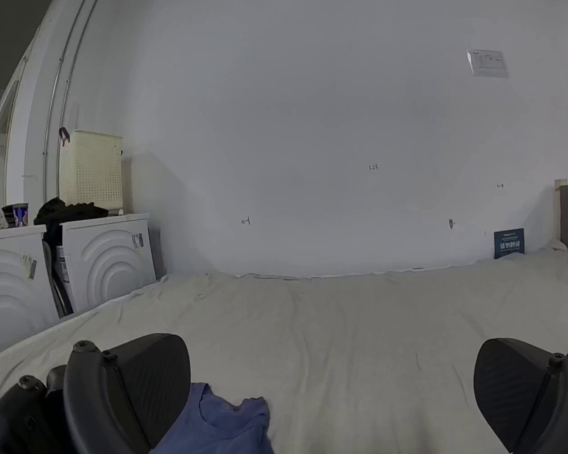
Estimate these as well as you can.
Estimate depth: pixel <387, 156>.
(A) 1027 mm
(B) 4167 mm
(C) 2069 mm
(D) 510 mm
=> A
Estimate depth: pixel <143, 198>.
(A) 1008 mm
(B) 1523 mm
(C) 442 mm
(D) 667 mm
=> B
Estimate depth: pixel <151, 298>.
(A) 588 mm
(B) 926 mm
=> B
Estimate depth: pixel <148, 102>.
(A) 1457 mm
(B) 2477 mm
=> A
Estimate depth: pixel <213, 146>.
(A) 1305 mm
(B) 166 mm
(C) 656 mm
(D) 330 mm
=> A
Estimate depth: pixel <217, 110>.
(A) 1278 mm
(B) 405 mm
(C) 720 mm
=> A
